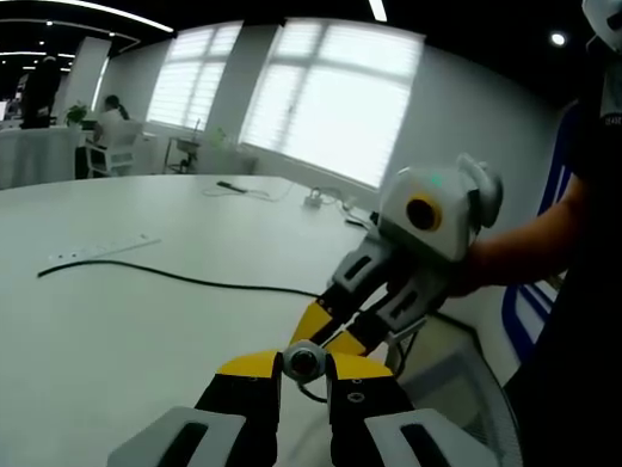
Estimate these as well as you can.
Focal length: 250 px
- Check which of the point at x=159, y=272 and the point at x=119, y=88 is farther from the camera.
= point at x=119, y=88
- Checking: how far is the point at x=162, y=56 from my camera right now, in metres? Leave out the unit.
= 3.30
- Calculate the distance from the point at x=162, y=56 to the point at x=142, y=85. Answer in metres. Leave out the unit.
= 0.73
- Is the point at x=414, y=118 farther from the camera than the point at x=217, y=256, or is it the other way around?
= point at x=414, y=118
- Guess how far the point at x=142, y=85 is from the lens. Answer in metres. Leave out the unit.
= 3.57
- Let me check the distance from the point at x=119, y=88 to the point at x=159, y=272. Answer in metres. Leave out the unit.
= 6.41
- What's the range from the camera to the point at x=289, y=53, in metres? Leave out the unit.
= 2.53
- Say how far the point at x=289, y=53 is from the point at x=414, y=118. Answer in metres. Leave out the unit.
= 1.72
